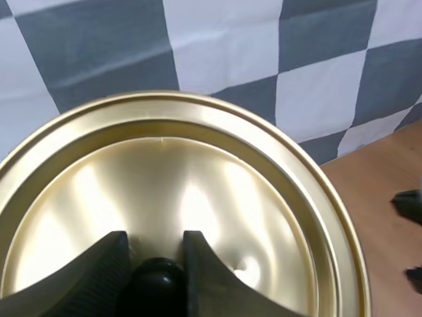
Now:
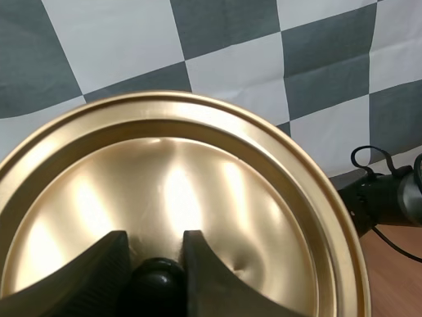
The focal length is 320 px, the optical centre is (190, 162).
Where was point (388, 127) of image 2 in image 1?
[377, 89]
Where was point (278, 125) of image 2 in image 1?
[264, 78]
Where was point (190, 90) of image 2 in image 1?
[165, 24]
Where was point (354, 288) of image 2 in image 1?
moved
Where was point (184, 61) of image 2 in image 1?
out of view
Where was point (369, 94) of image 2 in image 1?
[367, 50]
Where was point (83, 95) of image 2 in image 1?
[16, 17]
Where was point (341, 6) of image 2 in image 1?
out of view
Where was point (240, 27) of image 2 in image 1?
out of view
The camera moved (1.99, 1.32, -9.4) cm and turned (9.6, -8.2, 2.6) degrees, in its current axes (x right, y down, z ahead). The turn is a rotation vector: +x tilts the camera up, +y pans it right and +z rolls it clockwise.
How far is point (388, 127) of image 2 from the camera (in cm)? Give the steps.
Match in image 1: (377, 89)
Lens distortion: small
Without the rotation = (377, 89) rotated by (-9.6, 8.2, -2.6) degrees = (435, 129)
Shift in x = 435 - 388 = 47 px
Pixels from centre = 435 - 190 = 245 px
Depth = (focal length · move right - pixels from centre · move ahead) / shift = (320 · 1.99 - 245 · (-9.4)) / 47 = (636.8 - (-2303)) / 47 = 2939.8 / 47 = 62.5 cm
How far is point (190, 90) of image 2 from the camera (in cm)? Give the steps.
Match in image 1: (165, 24)
Lens distortion: small
Without the rotation = (165, 24) rotated by (-9.6, 8.2, -2.6) degrees = (206, 84)
Shift in x = 206 - 190 = 16 px
Pixels from centre = 206 - 190 = 16 px
Depth = (focal length · move right - pixels from centre · move ahead) / shift = (320 · 1.99 - 16 · (-9.4)) / 16 = (636.8 - (-150.4)) / 16 = 787.2 / 16 = 49.2 cm
